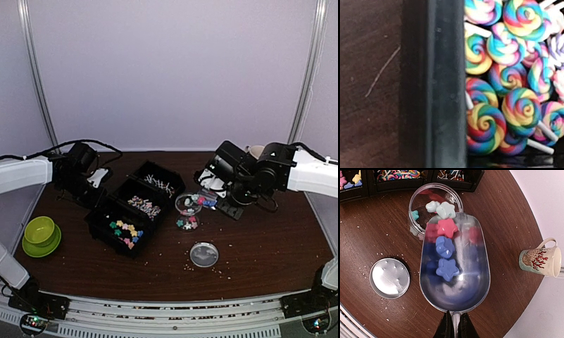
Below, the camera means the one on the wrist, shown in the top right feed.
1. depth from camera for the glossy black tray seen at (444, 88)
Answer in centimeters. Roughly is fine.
Around 7 centimeters
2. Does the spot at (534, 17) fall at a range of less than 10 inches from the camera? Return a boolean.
True
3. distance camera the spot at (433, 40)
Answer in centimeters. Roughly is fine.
Around 7 centimeters
